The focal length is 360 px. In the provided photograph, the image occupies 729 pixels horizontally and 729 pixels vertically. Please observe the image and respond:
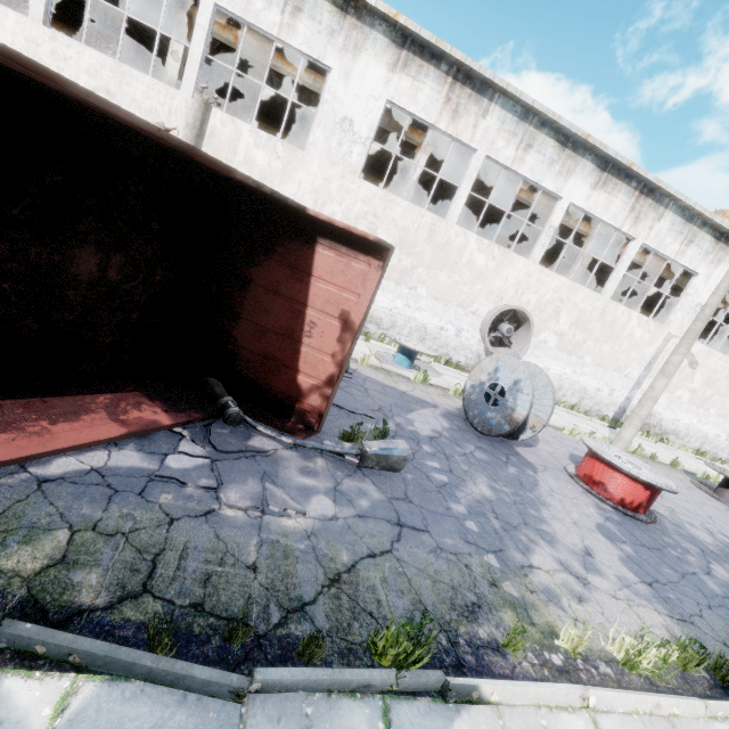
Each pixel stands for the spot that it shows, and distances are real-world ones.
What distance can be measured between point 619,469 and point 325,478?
23.1 feet

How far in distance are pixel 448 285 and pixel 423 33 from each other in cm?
816

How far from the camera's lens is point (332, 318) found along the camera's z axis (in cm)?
532

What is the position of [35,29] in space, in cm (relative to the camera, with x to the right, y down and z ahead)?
(-938, -958, 1041)

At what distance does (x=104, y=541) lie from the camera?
295cm

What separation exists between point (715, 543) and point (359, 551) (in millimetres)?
9628

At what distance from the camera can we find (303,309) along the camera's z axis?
532cm

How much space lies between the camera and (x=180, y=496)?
3.68 metres

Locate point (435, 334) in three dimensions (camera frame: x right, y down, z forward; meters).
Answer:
(3.04, -1.29, 15.55)

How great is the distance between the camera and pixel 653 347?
17.7 metres

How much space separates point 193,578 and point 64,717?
1023 mm

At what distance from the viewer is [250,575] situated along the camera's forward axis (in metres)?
3.17

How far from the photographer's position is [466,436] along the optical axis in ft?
28.3

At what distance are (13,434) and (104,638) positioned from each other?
2.23m

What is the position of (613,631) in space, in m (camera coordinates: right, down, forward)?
(2.71, 2.91, 3.97)

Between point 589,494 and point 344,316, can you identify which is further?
point 589,494

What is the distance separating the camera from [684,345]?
486 inches

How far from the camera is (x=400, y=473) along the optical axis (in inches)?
229

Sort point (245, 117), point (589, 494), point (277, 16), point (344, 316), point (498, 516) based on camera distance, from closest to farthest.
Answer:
point (344, 316) → point (498, 516) → point (589, 494) → point (277, 16) → point (245, 117)

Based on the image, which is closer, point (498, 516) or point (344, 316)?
point (344, 316)

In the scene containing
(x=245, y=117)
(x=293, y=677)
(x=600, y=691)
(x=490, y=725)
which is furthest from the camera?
(x=245, y=117)

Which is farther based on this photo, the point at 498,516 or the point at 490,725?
the point at 498,516

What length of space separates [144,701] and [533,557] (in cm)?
474
